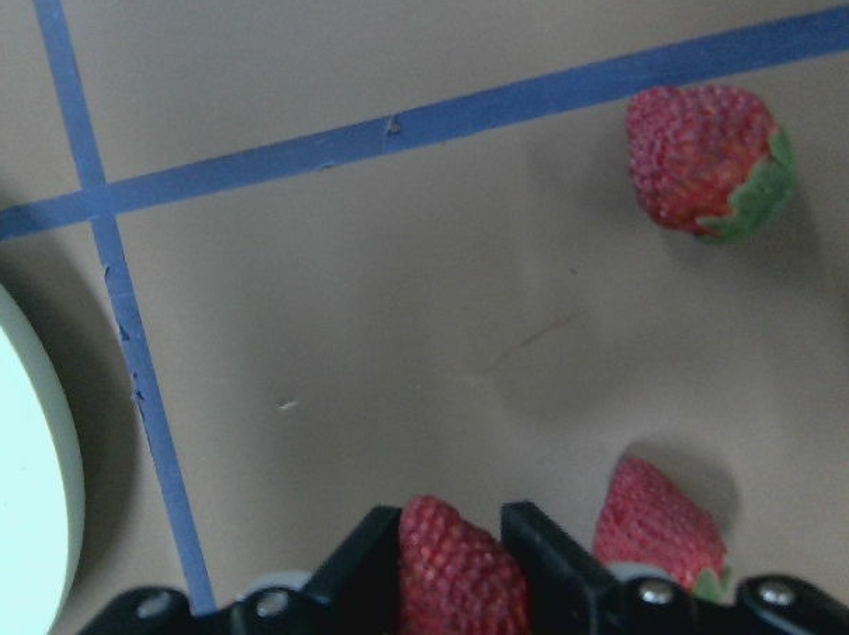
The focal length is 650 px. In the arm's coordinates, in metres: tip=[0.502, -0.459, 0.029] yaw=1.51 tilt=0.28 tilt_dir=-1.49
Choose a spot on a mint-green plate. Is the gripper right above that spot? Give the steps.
Mint-green plate: at (17, 494)
Where the gripper would land: (451, 534)
Error right in the picture ~ -0.164 m
Error up in the picture ~ -0.018 m, ignoring height (the point only appears above the landing spot because of the viewpoint)
Picture right, in the arm's axes = (cos(yaw), sin(yaw)) = (cos(1.51), sin(1.51)) = (0.061, 0.998)
Picture up, in the arm's axes = (-sin(yaw), cos(yaw)) = (-0.998, 0.061)
Move = error right * picture right + error up * picture up = -0.164 * (0.061, 0.998) + (-0.018) * (-0.998, 0.061) = (0.008, -0.165) m
Goal = tip + move = (0.502, -0.459) + (0.008, -0.165) = (0.510, -0.624) m
Distance to move = sqrt(0.008**2 + (-0.165)**2) = 0.165 m
Lined up (within 0.02 m)? 0.165 >= 0.02, so no
